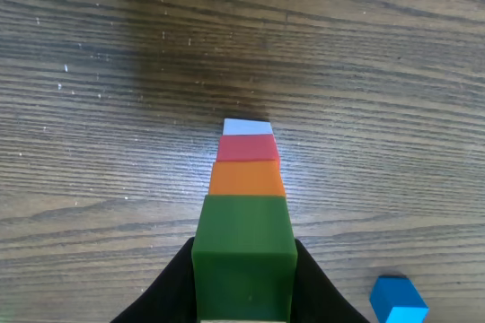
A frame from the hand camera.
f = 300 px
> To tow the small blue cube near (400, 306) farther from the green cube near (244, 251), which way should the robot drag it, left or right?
right
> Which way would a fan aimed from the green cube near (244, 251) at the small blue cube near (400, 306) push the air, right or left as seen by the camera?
right
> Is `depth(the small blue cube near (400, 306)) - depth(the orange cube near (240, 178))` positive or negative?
positive
